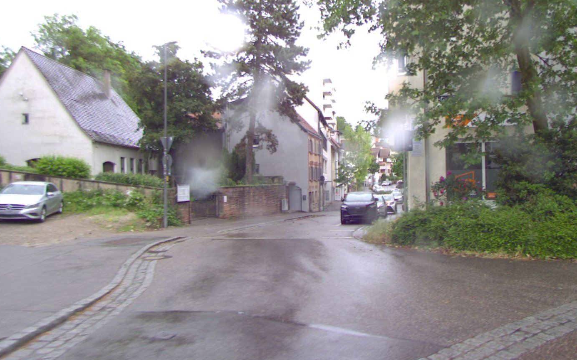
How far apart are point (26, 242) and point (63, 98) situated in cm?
1996

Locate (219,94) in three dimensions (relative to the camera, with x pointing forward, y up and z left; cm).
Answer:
(3064, 606, 498)

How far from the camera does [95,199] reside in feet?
65.6

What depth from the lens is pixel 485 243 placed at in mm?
8957

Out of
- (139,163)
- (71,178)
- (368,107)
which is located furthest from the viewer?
(139,163)

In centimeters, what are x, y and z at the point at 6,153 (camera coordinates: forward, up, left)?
(2906, 171, 1910)

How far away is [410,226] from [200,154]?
2980 cm

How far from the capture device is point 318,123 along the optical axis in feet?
142

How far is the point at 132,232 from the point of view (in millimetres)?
15665

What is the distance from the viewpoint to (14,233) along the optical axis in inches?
526

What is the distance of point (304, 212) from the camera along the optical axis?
33740 mm

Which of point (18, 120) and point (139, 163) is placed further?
point (139, 163)

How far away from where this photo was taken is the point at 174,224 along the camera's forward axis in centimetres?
1957

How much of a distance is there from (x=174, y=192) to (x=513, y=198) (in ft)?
49.2

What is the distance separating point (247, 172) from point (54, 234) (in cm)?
1720

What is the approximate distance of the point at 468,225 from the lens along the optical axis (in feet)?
30.8

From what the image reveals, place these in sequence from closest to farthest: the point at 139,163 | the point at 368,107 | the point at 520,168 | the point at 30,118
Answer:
the point at 520,168 < the point at 368,107 < the point at 30,118 < the point at 139,163

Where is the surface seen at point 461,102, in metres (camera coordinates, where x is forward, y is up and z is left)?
(9.29, 1.72, -3.98)

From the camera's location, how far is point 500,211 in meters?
9.61

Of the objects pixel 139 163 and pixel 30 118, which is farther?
pixel 139 163

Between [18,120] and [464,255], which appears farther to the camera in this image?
[18,120]

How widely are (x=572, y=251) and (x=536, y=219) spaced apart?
104 cm

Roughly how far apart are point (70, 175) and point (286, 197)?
1771 centimetres
